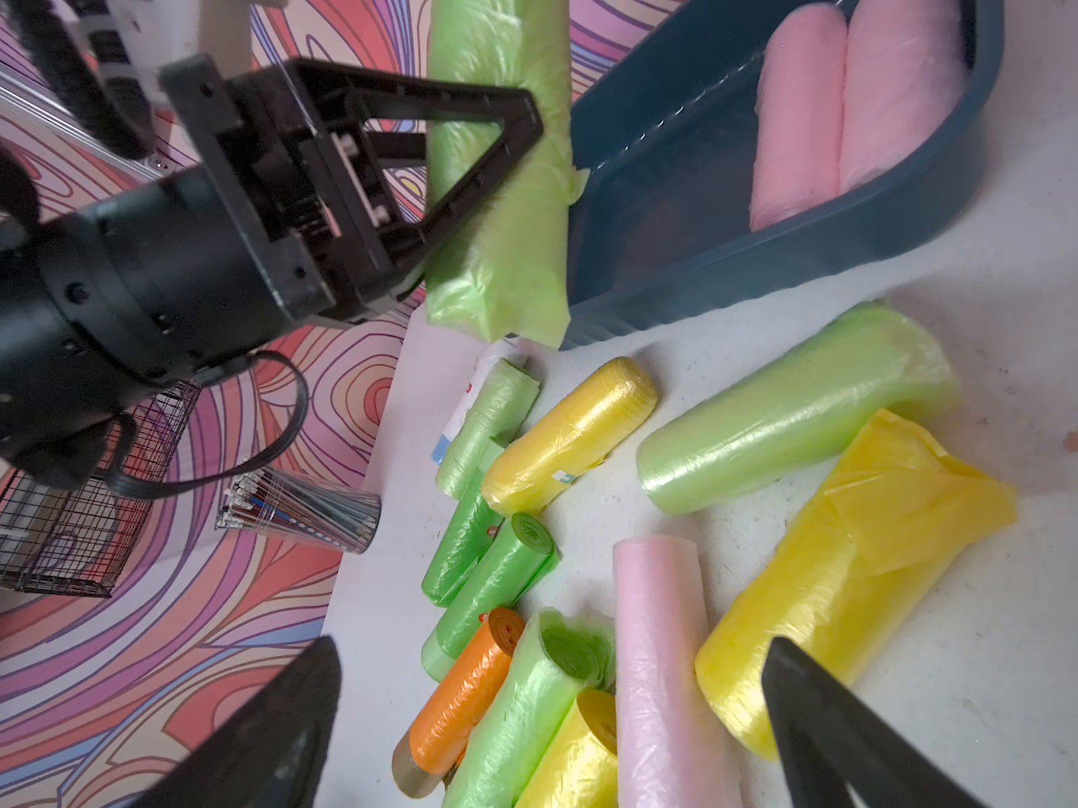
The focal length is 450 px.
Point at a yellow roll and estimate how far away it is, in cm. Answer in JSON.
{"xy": [903, 506], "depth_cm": 17.0}
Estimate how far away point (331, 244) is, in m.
0.14
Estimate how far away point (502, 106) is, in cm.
16.4
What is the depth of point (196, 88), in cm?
11.9
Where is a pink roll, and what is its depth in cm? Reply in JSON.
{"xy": [678, 769], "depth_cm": 20.5}
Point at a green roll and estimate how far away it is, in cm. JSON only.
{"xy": [790, 416], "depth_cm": 22.1}
